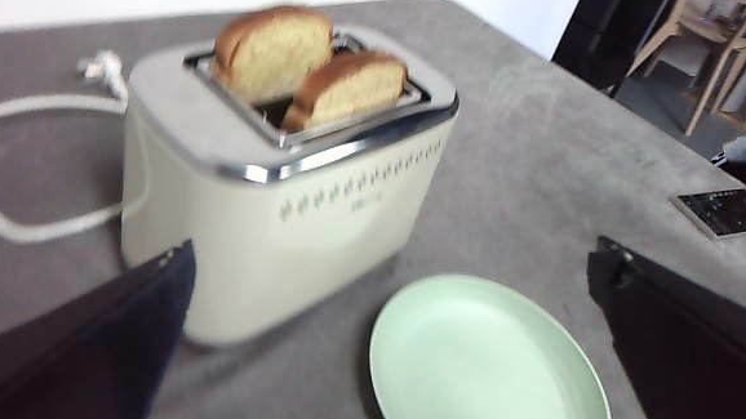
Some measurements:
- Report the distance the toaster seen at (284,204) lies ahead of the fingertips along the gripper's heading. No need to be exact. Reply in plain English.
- The toaster seen at (284,204) lies ahead of the gripper tips, along the gripper axis, by 22 cm.
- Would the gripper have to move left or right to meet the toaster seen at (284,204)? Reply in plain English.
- Relative to my fingers, the toaster seen at (284,204) is on my left.
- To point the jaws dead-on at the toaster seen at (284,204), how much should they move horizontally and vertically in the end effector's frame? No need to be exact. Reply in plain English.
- Aligning the claw with the toaster seen at (284,204) in gripper coordinates takes 7 cm to the left and 10 cm down.
